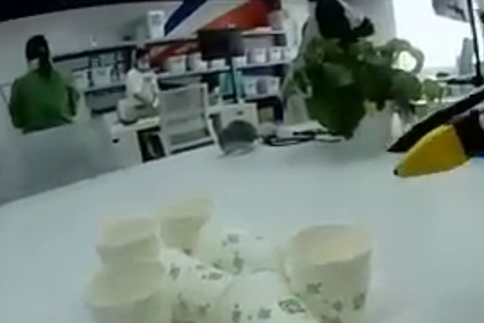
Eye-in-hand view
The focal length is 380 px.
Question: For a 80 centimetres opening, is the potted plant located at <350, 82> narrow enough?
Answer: Yes

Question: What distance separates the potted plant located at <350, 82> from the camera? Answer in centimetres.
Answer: Approximately 82.6 centimetres

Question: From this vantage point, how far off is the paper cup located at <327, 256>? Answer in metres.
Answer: Approximately 0.278 metres

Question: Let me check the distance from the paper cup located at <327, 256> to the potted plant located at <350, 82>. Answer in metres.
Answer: Approximately 0.627 metres

